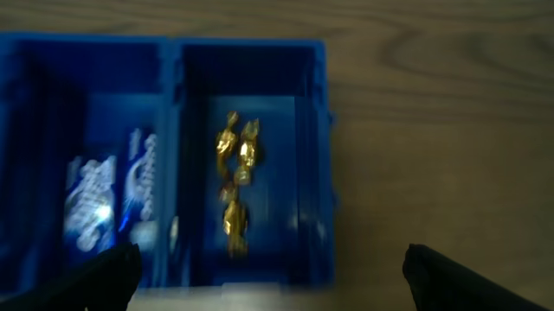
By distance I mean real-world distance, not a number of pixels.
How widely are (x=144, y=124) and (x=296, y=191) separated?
5.59 inches

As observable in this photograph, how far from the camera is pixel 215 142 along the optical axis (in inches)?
9.73

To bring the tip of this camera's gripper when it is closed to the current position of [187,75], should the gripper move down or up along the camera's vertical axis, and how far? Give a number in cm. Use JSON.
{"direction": "up", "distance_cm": 8.7}

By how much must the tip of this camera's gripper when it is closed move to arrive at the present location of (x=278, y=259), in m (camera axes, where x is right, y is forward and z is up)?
(0.002, 0.132, -0.053)

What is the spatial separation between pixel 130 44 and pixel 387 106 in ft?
0.712

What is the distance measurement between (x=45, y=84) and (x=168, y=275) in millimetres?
157

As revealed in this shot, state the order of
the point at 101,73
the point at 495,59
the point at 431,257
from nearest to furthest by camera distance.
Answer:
the point at 431,257
the point at 101,73
the point at 495,59

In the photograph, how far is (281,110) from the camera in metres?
0.259

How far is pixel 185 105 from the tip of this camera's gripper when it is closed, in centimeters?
12.1

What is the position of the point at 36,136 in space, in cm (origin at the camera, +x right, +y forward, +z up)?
(-15.7, 18.4, 1.5)

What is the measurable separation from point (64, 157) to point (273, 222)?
0.551 feet

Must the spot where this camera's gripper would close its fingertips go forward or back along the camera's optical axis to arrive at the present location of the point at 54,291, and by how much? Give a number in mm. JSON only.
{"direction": "back", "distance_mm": 36}

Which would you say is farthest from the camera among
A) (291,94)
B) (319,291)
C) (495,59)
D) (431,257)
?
(495,59)

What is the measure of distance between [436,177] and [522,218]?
0.281 feet

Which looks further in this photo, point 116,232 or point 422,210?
point 422,210

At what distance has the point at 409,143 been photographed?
0.856ft

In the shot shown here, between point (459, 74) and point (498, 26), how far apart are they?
0.074 meters

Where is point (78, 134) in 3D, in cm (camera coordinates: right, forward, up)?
(-15.9, 22.7, 1.9)

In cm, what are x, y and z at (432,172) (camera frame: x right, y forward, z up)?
(14.3, 25.8, -1.3)

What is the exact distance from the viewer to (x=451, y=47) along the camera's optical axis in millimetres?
282

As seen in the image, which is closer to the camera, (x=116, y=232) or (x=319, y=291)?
(x=116, y=232)

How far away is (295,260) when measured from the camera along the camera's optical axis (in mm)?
230

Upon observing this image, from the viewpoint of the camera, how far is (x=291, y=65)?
21.0cm

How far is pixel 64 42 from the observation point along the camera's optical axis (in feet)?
0.586

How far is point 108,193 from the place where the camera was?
0.688ft

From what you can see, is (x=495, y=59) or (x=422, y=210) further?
(x=495, y=59)

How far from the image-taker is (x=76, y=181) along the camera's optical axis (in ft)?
0.699
